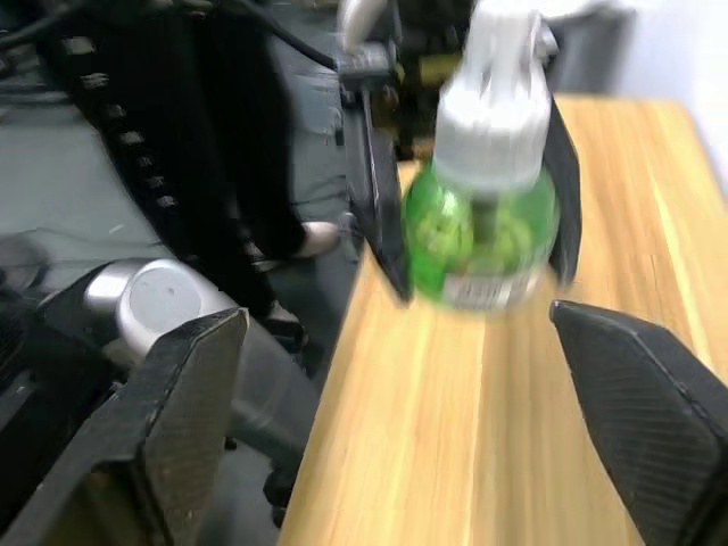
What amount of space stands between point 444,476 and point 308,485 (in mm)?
76

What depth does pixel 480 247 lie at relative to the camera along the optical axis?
0.377 ft

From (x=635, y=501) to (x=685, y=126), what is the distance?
506 millimetres

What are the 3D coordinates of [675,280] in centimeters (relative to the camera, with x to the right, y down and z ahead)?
(22.6, 0.8, 31.9)

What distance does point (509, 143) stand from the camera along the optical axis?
97 millimetres

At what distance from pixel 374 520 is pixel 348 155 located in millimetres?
194

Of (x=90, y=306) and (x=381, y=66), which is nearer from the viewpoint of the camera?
(x=381, y=66)

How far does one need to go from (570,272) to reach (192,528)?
0.118 metres

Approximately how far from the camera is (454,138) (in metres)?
0.102

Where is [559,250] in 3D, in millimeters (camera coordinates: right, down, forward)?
(59, -6, 135)

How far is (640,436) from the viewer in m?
0.070

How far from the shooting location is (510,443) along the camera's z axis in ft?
0.833

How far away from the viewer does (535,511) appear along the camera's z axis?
230mm

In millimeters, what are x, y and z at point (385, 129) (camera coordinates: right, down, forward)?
(7, -45, 144)

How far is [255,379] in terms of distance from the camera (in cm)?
41.7

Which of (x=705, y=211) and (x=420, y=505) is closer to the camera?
(x=420, y=505)

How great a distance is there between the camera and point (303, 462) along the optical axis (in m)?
0.259

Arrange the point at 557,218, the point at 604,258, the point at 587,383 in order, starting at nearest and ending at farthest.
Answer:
the point at 587,383, the point at 557,218, the point at 604,258

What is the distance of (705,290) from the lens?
311 mm

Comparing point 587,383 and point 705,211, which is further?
point 705,211

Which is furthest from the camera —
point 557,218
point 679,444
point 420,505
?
point 420,505

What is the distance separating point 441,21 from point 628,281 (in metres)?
0.265

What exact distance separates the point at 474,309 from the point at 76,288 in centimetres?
34.7
